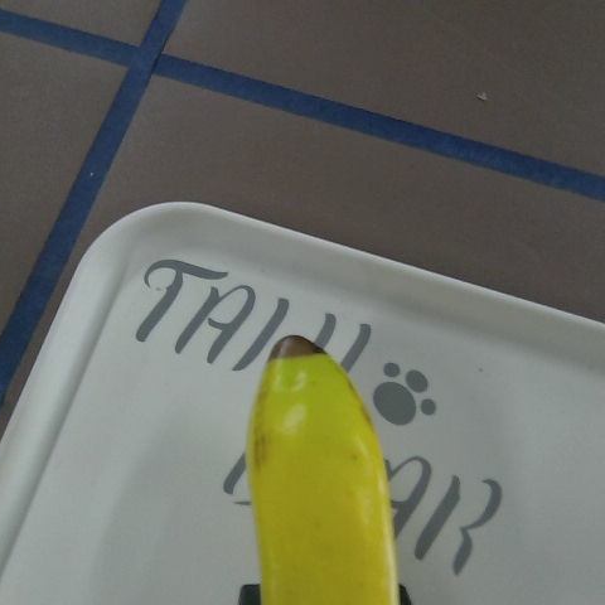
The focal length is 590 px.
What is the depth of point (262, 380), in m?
0.155
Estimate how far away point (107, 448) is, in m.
0.184
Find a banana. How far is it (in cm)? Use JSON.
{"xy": [314, 459], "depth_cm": 13.9}
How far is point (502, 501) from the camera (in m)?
0.178
